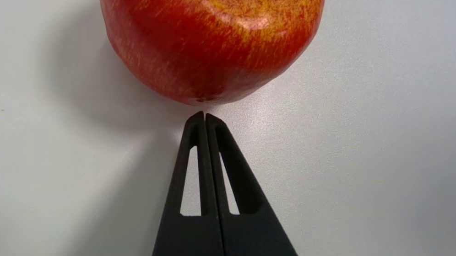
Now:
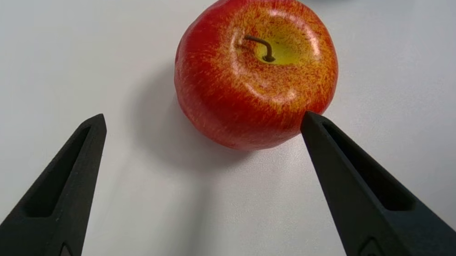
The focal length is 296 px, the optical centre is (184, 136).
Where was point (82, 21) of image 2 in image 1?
out of view
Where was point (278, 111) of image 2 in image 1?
[244, 38]
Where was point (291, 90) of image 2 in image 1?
[264, 8]
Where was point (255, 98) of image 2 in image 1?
[211, 14]
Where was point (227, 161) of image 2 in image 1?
[176, 121]
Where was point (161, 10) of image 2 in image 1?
out of view
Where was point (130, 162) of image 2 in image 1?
[43, 121]
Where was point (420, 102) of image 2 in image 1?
[400, 60]
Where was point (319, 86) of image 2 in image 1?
[303, 7]
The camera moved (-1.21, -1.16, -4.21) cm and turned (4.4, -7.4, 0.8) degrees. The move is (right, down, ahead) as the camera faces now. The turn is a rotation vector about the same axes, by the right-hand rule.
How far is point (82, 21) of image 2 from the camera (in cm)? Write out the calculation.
In image 1: out of view, so can't triangulate
Estimated depth ≈ 20.1 cm
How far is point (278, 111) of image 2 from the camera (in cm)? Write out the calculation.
In image 1: (244, 38)
Lens distortion: small
Corrected for the turn = (244, 38) rotated by (-4.4, 7.4, -0.8) degrees = (282, 59)
Parallax in y = 59 - 111 = -52 px
Pixels from centre = 59 - 136 = -77 px
Depth = (focal length * move down - pixels from centre * move ahead) / parallax = (296 * (-1.16) - (-77) * (-4.21)) / (-52) = (-343.36 - 324.17) / (-52) = -667.53 / (-52) = 12.8 cm
